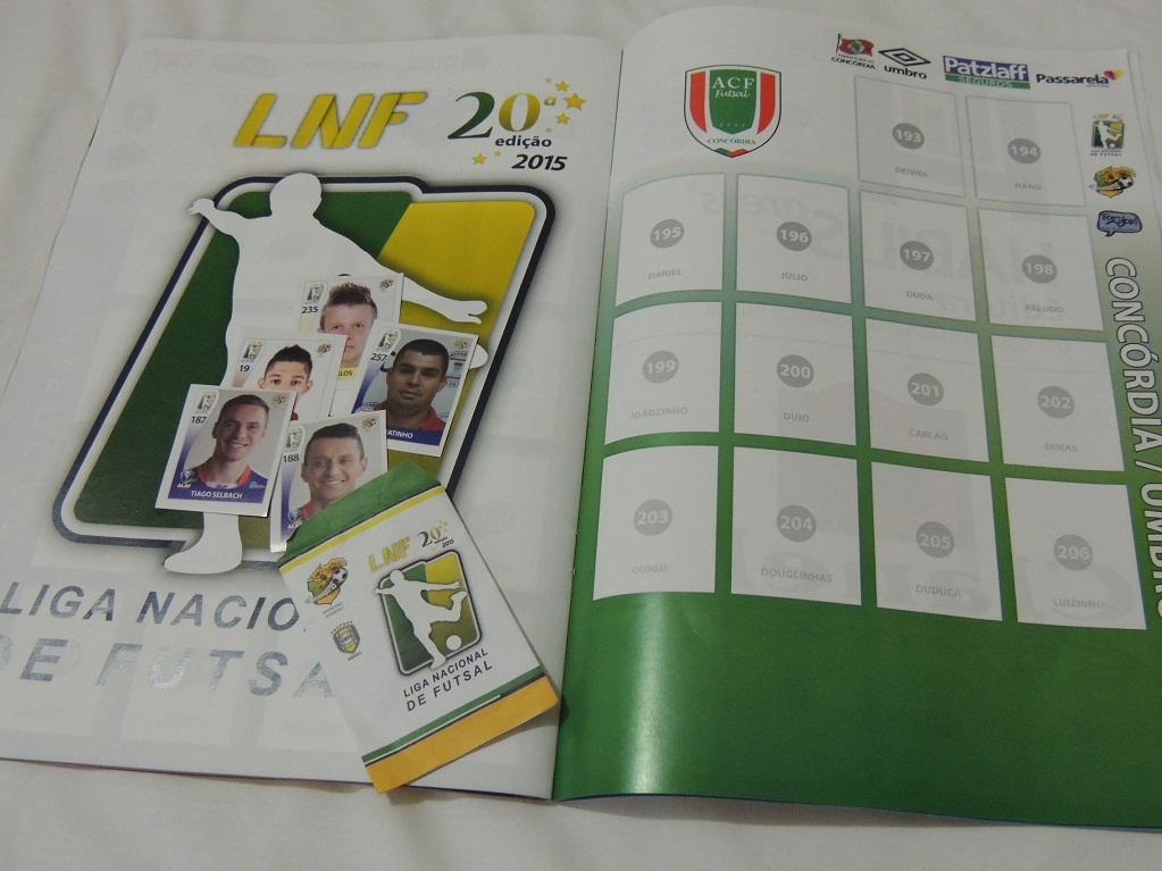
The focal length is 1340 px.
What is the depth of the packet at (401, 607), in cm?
42.9
